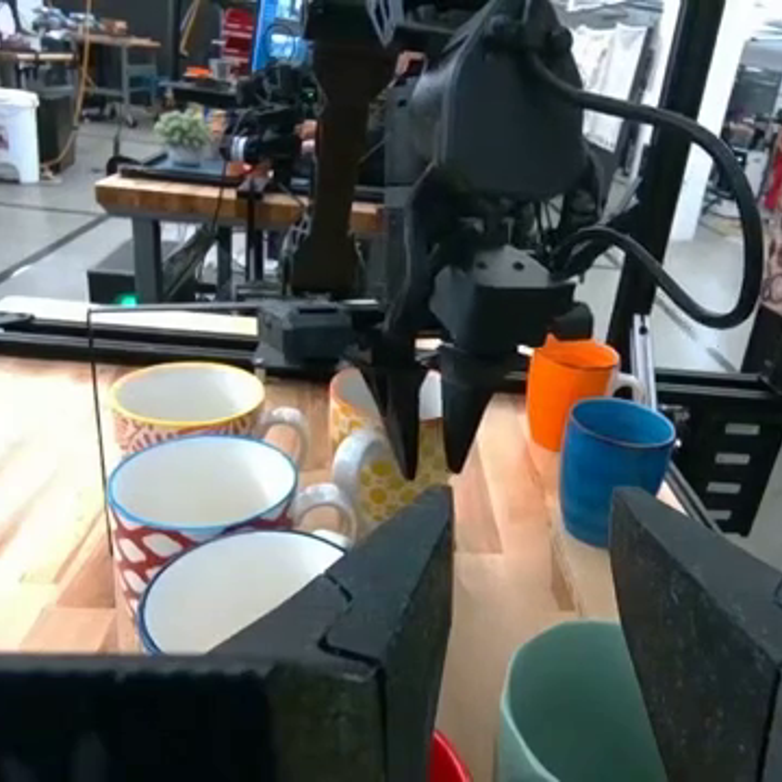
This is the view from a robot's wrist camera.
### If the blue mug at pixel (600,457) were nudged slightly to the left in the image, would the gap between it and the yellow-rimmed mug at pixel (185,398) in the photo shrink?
yes

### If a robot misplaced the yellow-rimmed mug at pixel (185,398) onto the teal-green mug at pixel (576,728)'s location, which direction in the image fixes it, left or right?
left

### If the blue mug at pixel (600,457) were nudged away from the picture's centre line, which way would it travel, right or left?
right

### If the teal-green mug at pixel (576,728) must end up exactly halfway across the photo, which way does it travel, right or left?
left

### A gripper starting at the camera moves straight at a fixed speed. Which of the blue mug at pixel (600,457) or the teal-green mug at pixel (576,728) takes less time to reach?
the teal-green mug

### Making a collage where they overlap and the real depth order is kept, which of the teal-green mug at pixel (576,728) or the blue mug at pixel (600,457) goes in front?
the teal-green mug

